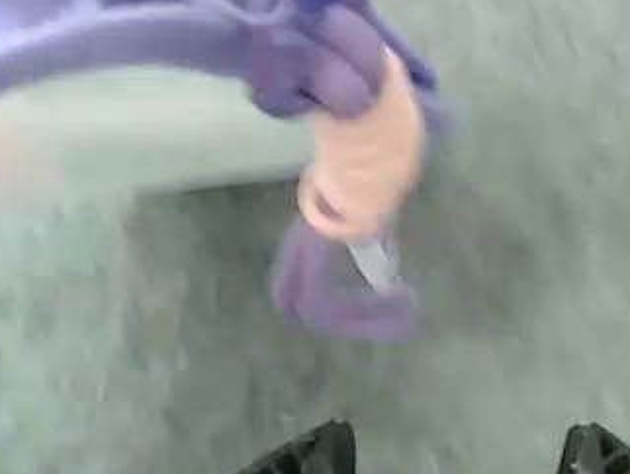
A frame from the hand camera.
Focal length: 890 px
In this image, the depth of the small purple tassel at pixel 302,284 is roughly 290 mm.
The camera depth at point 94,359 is 297 mm.
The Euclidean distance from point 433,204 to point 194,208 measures 81 mm.
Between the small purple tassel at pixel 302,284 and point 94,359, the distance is 72 mm.
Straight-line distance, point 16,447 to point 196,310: 71 mm.
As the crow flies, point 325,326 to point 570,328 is 78 mm.
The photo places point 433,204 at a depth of 294 mm.
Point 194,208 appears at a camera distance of 307 mm.
